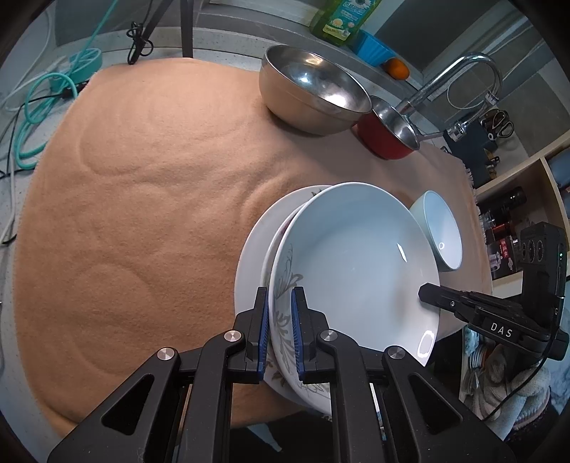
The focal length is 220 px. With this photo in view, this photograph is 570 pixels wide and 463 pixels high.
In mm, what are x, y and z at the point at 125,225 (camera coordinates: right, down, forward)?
(-121, -8, 138)

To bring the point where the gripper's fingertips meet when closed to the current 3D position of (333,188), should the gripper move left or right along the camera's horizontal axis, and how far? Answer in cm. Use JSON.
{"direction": "right", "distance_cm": 3.5}

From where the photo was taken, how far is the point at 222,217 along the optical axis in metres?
0.171

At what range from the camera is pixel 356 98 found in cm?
22.9

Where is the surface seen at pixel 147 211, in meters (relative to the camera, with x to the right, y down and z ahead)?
(-0.106, -0.019, 0.149)

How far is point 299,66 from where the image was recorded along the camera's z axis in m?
0.221

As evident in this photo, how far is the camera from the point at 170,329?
0.130 m

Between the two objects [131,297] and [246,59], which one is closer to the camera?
[131,297]

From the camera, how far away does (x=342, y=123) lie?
7.87 inches

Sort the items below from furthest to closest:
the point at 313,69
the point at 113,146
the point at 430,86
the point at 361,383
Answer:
the point at 430,86, the point at 313,69, the point at 113,146, the point at 361,383

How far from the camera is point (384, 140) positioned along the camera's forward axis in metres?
0.252

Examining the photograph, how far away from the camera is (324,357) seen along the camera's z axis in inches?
2.70

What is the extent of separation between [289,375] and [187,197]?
0.487ft

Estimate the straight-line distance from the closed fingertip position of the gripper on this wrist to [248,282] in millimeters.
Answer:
21

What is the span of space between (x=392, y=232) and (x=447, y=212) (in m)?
0.159

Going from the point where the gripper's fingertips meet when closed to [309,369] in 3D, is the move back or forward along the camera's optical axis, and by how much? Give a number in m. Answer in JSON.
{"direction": "back", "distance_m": 0.067}

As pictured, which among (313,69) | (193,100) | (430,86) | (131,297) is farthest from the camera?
(430,86)

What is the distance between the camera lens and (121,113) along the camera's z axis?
0.521 feet

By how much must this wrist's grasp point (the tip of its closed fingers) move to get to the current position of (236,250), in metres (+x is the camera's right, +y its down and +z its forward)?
(-0.035, -0.024, 0.037)

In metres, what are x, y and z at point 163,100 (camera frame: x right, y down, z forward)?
(-0.132, -0.152, 0.184)

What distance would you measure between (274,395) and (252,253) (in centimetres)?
11.7

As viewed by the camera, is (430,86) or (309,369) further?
(430,86)

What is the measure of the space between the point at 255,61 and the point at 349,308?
17.65 inches

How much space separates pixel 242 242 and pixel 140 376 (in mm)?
129

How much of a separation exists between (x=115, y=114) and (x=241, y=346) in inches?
9.88

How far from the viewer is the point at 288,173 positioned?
21.0cm
